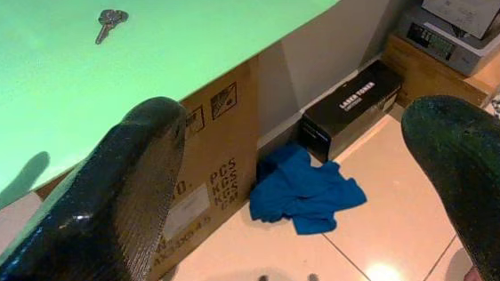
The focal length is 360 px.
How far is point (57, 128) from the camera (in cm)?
27.5
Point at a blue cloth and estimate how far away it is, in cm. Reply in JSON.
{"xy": [305, 188], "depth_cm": 83.1}
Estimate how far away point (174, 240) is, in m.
0.660
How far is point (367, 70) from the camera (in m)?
0.981
